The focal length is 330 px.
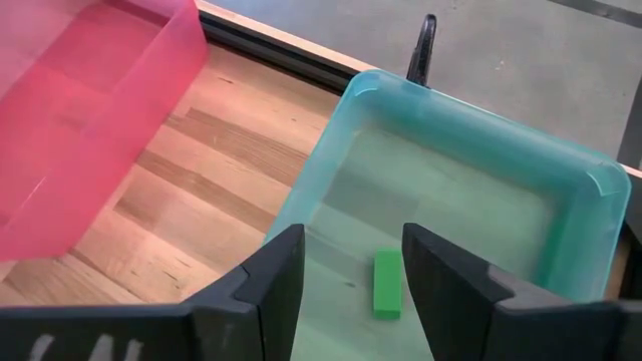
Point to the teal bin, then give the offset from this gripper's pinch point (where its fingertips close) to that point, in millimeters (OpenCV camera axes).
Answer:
[562,181], offset (166, -19, 135)

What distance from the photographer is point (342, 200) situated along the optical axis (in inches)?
10.83

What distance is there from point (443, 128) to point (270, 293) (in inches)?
9.21

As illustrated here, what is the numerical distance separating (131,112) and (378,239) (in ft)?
0.740

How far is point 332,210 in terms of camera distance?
0.896 feet

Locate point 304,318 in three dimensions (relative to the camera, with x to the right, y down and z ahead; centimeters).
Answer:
(-1.8, 10.4, 24.8)

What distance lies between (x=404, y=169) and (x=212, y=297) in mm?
239

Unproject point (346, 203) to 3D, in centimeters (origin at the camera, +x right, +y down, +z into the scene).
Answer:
(1.6, 1.7, 27.4)

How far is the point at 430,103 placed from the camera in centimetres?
24.5

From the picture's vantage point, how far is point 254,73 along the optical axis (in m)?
0.321

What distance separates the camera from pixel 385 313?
0.240 metres

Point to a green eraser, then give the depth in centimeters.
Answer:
(386, 284), 24.3 centimeters

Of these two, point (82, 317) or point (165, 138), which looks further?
point (165, 138)

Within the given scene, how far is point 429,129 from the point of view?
10.74 inches

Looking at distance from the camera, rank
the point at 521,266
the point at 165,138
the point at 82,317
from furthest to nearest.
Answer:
the point at 165,138, the point at 521,266, the point at 82,317

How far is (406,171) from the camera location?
11.00 inches

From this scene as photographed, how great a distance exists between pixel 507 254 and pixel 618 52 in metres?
1.176

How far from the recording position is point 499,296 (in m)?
0.061

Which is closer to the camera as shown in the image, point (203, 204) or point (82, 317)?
point (82, 317)
